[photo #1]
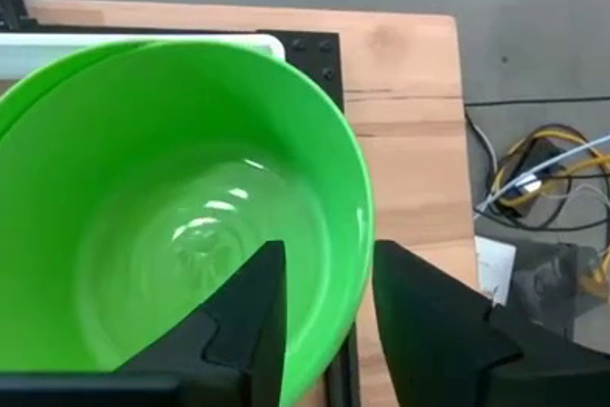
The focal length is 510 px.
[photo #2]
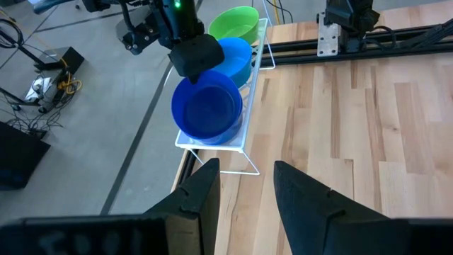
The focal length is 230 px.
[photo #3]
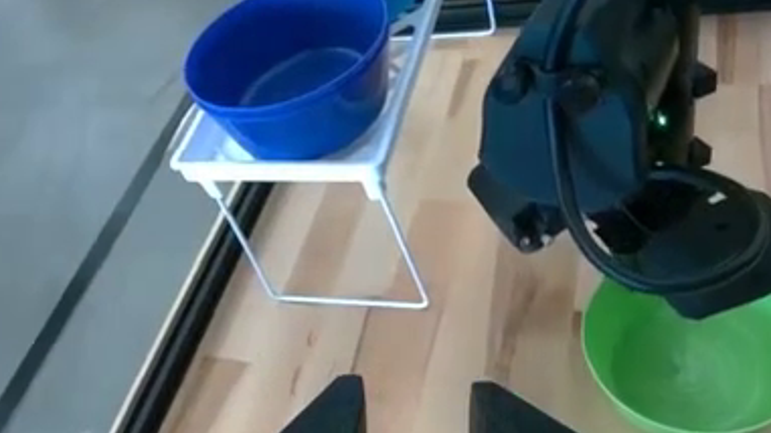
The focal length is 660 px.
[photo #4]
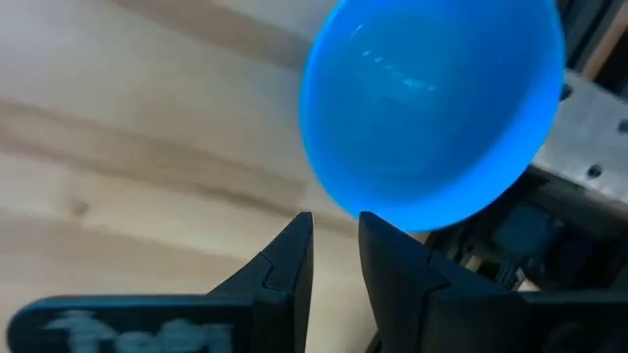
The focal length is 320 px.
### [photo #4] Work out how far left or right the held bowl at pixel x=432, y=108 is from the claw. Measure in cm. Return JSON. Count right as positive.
{"right_cm": 5.5}

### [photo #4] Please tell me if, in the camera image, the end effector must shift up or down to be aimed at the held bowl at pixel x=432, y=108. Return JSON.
{"result": "up"}

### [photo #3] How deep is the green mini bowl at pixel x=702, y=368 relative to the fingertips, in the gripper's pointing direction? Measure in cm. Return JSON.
{"result_cm": 25.8}

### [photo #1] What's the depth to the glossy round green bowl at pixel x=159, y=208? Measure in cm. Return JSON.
{"result_cm": 17.6}

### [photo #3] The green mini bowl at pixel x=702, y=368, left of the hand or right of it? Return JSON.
{"result": "right"}

